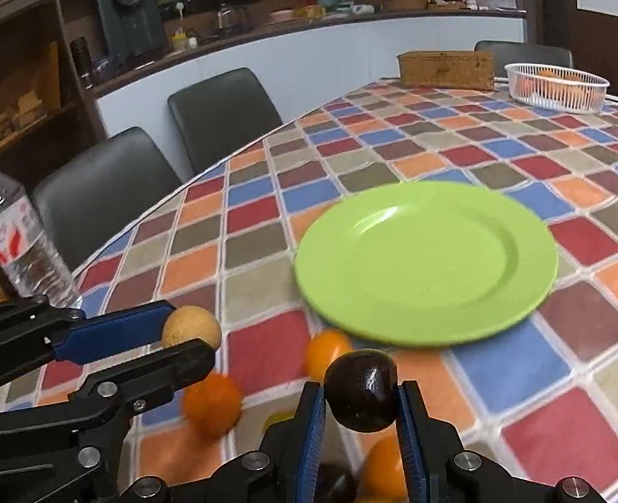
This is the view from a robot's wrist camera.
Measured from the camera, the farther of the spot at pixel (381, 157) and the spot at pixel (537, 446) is the spot at pixel (381, 157).
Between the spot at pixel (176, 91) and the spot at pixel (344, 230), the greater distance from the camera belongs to the spot at pixel (176, 91).
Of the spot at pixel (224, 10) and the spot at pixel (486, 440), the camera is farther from the spot at pixel (224, 10).
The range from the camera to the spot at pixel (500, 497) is 53 mm.
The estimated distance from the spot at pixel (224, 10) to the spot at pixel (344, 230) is 1678 mm.
